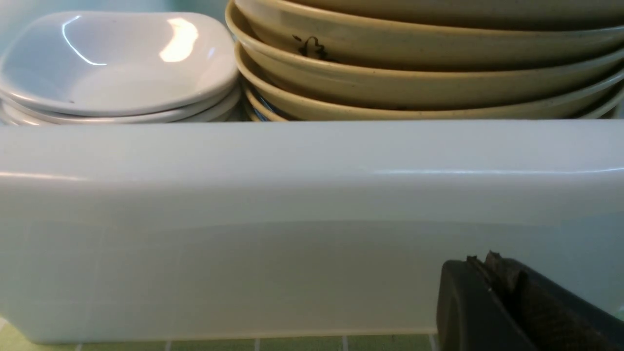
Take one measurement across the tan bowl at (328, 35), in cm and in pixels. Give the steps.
True span ≈ 14.9 cm
Opposite edges: (252, 27), (602, 54)
Span in the image = √((602 − 252)² + (54 − 27)²) = 351 px
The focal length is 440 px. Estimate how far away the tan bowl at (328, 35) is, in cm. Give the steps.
Depth = focal length × true span ÷ span in the image = 440 × 14.9 ÷ 351 = 18.7 cm
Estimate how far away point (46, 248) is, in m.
0.150
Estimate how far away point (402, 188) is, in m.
0.135
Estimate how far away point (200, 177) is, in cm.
12.9
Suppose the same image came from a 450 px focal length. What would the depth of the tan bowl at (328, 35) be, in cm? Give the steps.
Depth = focal length × true span ÷ span in the image = 450 × 14.9 ÷ 351 = 19.1 cm
